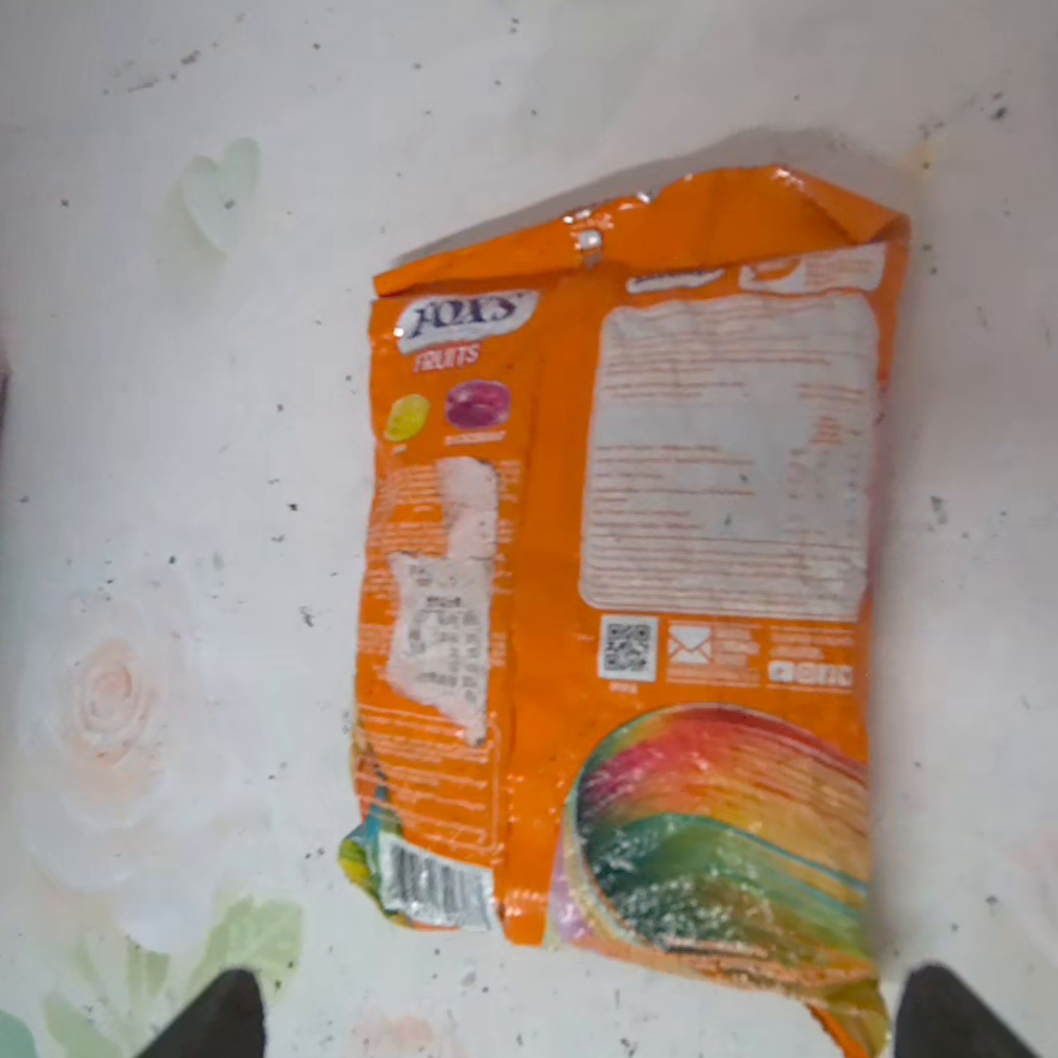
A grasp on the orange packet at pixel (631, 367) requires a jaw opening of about 11.5 cm.
